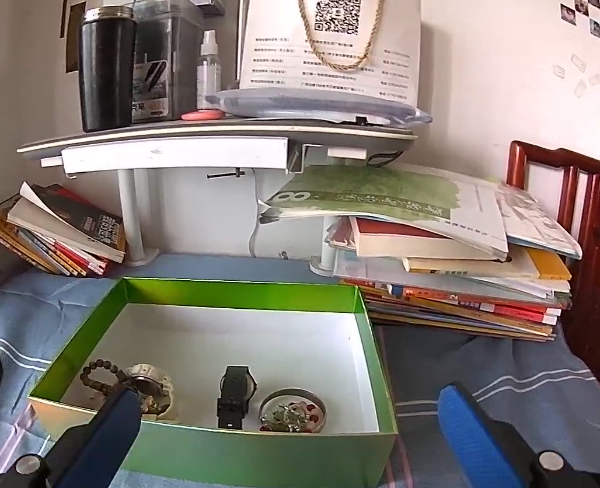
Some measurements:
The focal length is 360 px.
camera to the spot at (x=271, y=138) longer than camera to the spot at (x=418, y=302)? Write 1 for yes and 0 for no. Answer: 0
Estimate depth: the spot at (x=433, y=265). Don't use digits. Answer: Fifteen inches
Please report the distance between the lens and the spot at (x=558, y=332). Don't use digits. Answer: Sixteen inches
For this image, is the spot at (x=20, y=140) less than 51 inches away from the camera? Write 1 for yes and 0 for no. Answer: 1
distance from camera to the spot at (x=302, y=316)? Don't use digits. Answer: Sixteen inches
